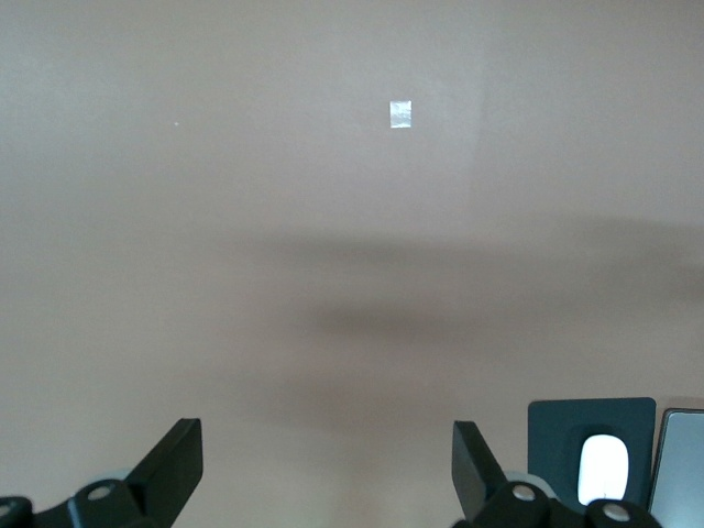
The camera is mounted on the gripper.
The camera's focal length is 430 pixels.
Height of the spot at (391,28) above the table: 0.0 inches
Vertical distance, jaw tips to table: 15.4 inches
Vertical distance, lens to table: 21.0 inches
